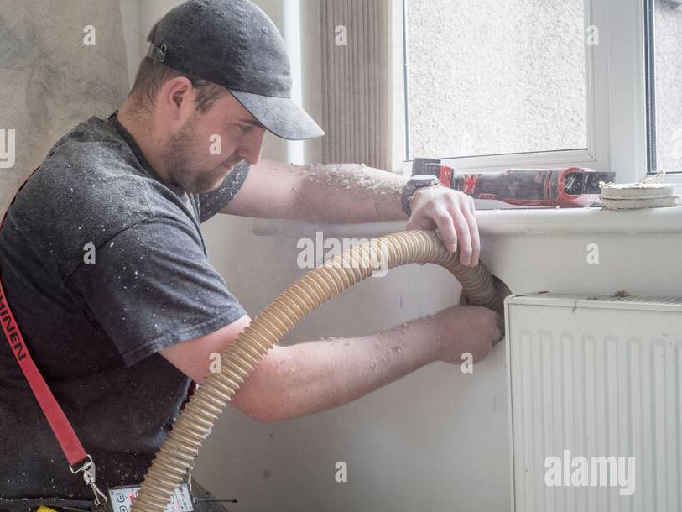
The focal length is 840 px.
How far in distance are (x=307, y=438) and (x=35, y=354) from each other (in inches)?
29.3

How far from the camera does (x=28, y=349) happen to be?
4.06 ft

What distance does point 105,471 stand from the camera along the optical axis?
4.20ft

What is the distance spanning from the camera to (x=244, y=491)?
1.98 metres

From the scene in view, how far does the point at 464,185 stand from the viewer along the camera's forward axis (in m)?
1.59

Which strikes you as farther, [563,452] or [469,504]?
[469,504]

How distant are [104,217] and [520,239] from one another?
0.68 metres

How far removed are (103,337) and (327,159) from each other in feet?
2.30

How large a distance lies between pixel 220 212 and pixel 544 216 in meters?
0.68

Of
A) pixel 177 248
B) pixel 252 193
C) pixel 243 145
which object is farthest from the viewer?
pixel 252 193

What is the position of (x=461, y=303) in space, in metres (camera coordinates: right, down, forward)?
(0.22, 0.09, 1.51)

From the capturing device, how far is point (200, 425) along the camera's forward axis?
1.04 m

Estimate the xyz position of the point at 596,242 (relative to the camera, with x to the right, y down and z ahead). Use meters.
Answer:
(0.40, -0.02, 1.32)

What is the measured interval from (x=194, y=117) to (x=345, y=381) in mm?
468

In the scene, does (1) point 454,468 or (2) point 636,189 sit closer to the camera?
(2) point 636,189

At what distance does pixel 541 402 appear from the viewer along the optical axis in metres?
1.28

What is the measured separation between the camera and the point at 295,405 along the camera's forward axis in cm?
121

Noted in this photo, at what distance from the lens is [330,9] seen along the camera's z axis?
1773 millimetres

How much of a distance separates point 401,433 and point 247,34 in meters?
0.82

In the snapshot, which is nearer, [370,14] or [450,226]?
[450,226]

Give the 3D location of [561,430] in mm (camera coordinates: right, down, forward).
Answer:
(332, 262, 1260)

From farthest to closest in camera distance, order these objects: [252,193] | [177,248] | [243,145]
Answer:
[252,193] → [243,145] → [177,248]

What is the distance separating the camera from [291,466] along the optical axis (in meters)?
1.88
